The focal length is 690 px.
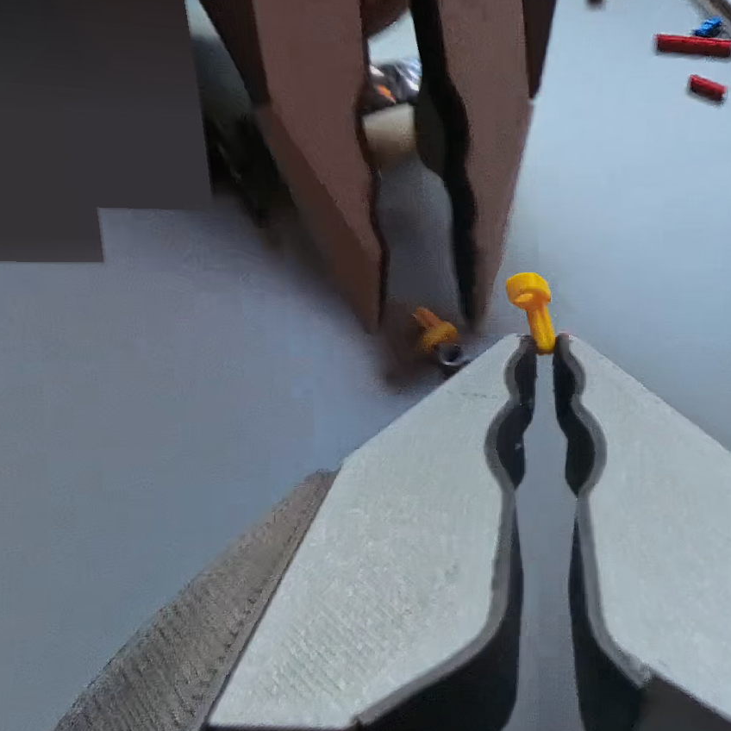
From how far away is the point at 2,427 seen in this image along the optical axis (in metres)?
0.240

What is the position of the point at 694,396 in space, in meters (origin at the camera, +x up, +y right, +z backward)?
(-0.009, 0.093, -0.180)

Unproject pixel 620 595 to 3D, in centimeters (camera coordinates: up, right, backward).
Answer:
(-2.5, 2.8, -7.1)

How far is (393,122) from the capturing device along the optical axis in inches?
10.95

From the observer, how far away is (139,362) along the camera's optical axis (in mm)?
241

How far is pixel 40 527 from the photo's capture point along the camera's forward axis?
0.707 ft

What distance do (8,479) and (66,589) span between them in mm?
43

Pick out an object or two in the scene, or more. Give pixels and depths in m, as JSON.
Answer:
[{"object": "small yellow pin", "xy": [533, 309], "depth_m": 0.142}]

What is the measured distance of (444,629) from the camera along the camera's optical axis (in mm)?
72

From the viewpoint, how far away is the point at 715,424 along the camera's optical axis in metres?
0.173

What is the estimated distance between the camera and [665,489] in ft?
0.278

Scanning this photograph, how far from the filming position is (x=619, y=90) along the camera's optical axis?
0.855 ft
